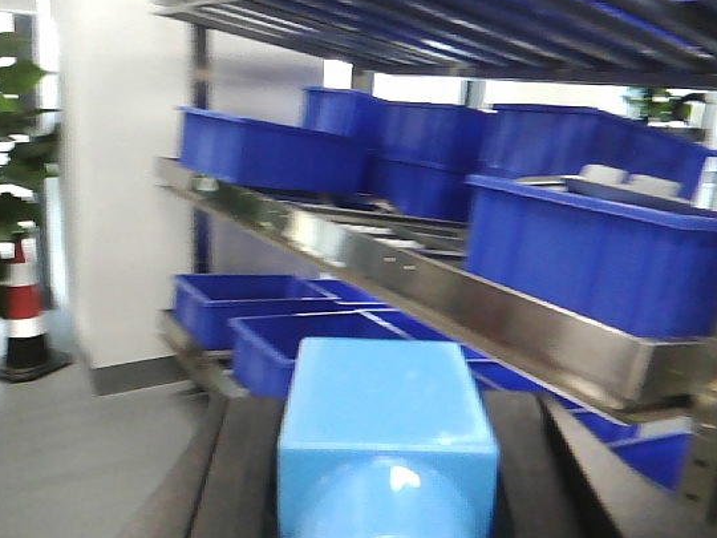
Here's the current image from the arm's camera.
the depth at the spot at [104, 231]? No need to be exact. Write numbers in words. Answer: Two hundred twenty-six centimetres.
the depth at the light blue plastic block at [388, 486]? No need to be exact. Write numbers in words. Answer: Nine centimetres.
the depth at the spot at [456, 164]? No need to be exact. Write numbers in words. Answer: One hundred seventy-six centimetres.
the depth at the spot at [71, 500]? No need to be exact. Write numbers in words. Answer: One hundred ninety-seven centimetres.
the depth at the spot at [359, 347]? No need to be exact. Write numbers in words. Answer: Twelve centimetres.
the depth at the spot at [420, 493]? No need to be exact. Write numbers in words. Answer: Nine centimetres.
Camera-to-spot at [687, 405] range? No need to be exact. Write numbers in words. Answer: Seventy-nine centimetres.
